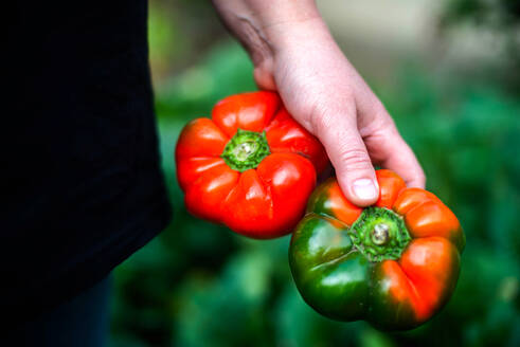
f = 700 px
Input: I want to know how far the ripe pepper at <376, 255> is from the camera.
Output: 0.377 meters
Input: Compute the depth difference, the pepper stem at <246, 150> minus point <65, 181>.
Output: 0.073 meters
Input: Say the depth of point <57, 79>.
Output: 0.338 meters
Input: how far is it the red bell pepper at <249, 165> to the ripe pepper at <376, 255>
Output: 0.095 meters
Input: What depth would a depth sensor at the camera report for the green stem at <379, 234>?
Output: 0.373 meters
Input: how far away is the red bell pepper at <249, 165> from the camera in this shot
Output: 0.421 meters
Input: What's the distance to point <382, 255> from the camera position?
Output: 0.377 meters
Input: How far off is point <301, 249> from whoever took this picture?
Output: 0.380 meters
